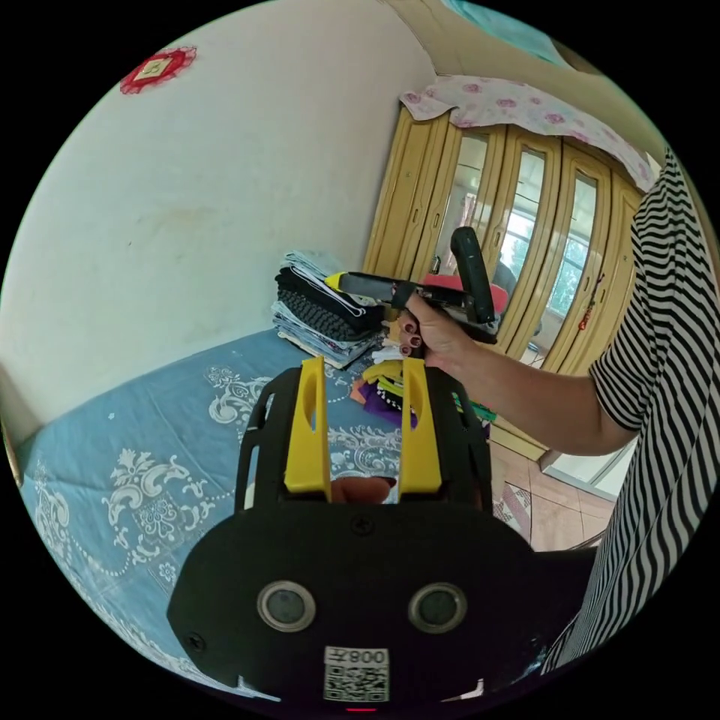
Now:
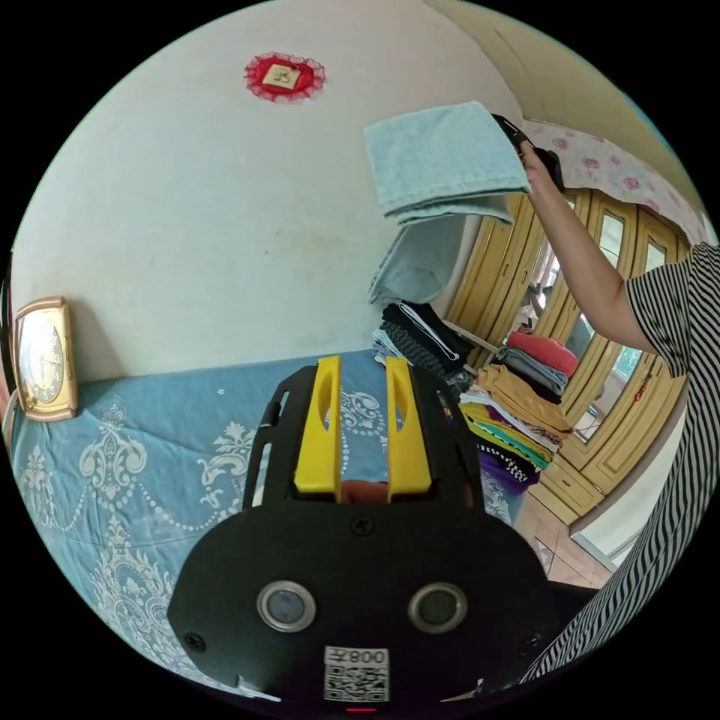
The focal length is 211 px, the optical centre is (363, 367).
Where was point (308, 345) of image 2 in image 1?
[198, 338]
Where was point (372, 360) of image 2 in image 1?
[276, 337]
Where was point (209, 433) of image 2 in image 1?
[107, 467]
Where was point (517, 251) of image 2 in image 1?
[427, 194]
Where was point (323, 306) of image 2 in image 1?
[204, 289]
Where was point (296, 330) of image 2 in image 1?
[179, 324]
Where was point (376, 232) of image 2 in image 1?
[254, 193]
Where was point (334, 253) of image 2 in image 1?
[204, 226]
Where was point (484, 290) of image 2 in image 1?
[395, 240]
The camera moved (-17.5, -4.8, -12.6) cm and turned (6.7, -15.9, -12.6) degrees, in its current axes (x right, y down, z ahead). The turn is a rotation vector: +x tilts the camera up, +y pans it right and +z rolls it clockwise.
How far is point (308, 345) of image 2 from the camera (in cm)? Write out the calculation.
Match in image 1: (198, 338)
Lens distortion: too large to triangulate
Depth by eye ≈ 109.4 cm
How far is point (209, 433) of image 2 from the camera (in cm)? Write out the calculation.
Match in image 1: (107, 467)
Lens distortion: too large to triangulate
Depth by eye ≈ 54.5 cm
